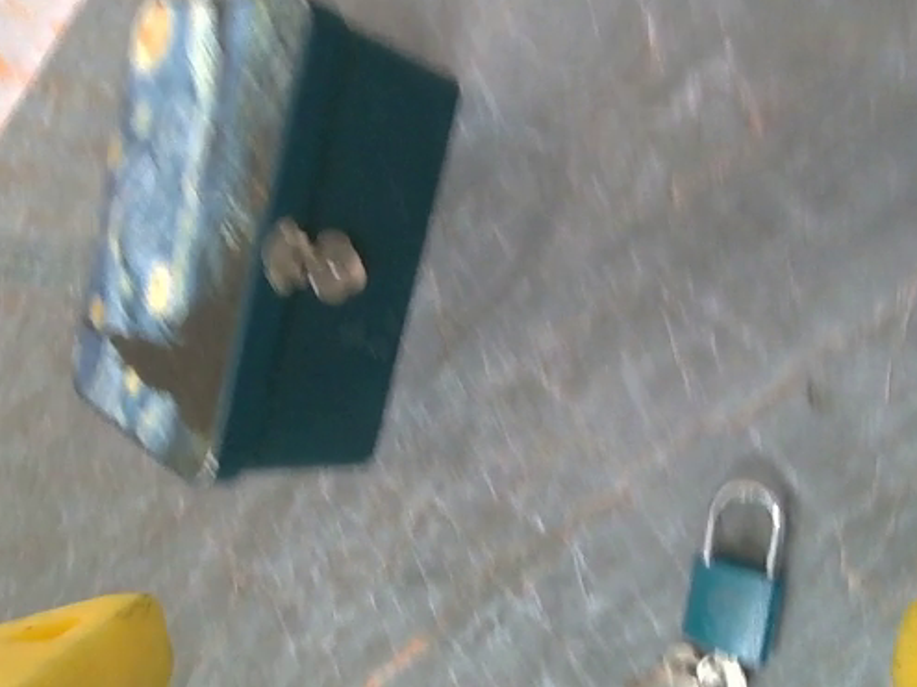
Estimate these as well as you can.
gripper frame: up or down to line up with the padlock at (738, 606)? down
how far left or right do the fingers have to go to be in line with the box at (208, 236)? left 11.5 centimetres
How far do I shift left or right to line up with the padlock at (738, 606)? right 5.7 centimetres
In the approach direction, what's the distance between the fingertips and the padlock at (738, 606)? 8.0 centimetres
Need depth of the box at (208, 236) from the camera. 25.6 centimetres
